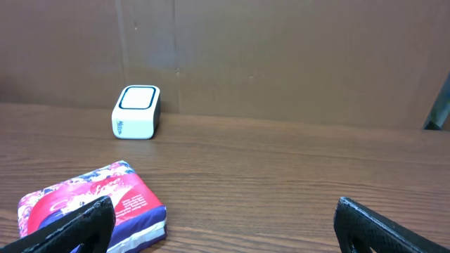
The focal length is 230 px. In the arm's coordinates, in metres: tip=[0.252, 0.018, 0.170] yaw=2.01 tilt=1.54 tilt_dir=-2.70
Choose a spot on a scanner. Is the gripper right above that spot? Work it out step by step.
Scanner: at (135, 113)
Going straight down, the gripper lands: below the picture
Offset right in the picture ≈ -0.187 m
Offset up in the picture ≈ 0.378 m
Picture right, in the arm's axes = (cos(yaw), sin(yaw)) = (cos(2.01), sin(2.01)) = (-0.425, 0.905)
Picture up, in the arm's axes = (-sin(yaw), cos(yaw)) = (-0.905, -0.425)
Move = offset right × picture right + offset up × picture up = -0.187 × (-0.425, 0.905) + 0.378 × (-0.905, -0.425) = (-0.263, -0.330) m
New position = tip + move = (0.252, 0.018) + (-0.263, -0.330) = (-0.011, -0.312) m
Distance to move = √((-0.263)² + (-0.330)²) = 0.422 m
Lined up (within 0.02 m)? 0.422 ≥ 0.02, so no
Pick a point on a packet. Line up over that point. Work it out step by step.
Packet: at (128, 197)
Going straight down, the gripper lands: below the picture
Offset right in the picture ≈ -0.108 m
Offset up in the picture ≈ 0.132 m
Picture right, in the arm's axes = (cos(yaw), sin(yaw)) = (cos(2.01), sin(2.01)) = (-0.425, 0.905)
Picture up, in the arm's axes = (-sin(yaw), cos(yaw)) = (-0.905, -0.425)
Move = offset right × picture right + offset up × picture up = -0.108 × (-0.425, 0.905) + 0.132 × (-0.905, -0.425) = (-0.074, -0.154) m
New position = tip + move = (0.252, 0.018) + (-0.074, -0.154) = (0.178, -0.136) m
Distance to move = √((-0.074)² + (-0.154)²) = 0.171 m
Lined up to begin with (within 0.02 m)? 0.171 ≥ 0.02, so no
